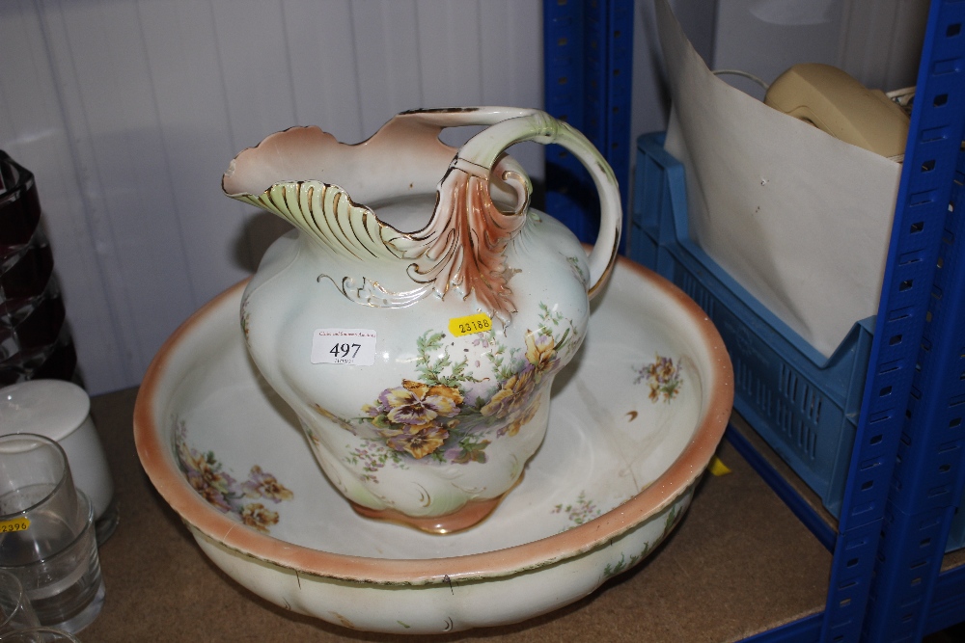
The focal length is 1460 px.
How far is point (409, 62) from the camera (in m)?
1.205
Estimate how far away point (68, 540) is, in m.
1.027
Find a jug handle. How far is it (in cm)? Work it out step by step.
Position in the image: (541, 134)
Edge pixels: (410, 111), (619, 227)
Size in pixels = sqrt((619 - 410)**2 + (227 - 111)**2) = 239 px
Real size ~ 15.8 cm
Distance from the camera = focal length * real size / size in pixels = 1460 * 15.8 / 239 = 96.5 cm
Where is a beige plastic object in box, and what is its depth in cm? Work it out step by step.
Position in the image: (841, 107)
Edge pixels: (778, 78), (907, 138)
Size in pixels = sqrt((907 - 778)**2 + (138 - 78)**2) = 142 px
Real size ~ 10.3 cm
Distance from the camera = focal length * real size / size in pixels = 1460 * 10.3 / 142 = 105.9 cm
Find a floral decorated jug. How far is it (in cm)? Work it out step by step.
Position in the image: (419, 304)
Edge pixels: (413, 113), (427, 529)
Size in pixels = sqrt((427 - 413)**2 + (529 - 113)**2) = 416 px
Real size ~ 26.8 cm
Distance from the camera = focal length * real size / size in pixels = 1460 * 26.8 / 416 = 94.1 cm
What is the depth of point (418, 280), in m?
0.916
